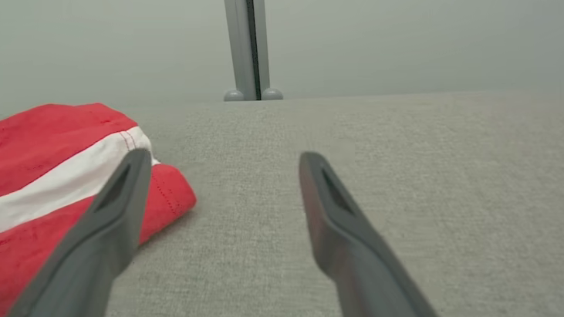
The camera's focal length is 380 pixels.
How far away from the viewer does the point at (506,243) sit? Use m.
0.219 m
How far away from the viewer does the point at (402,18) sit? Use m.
0.601 m
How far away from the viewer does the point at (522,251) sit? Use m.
0.214 m
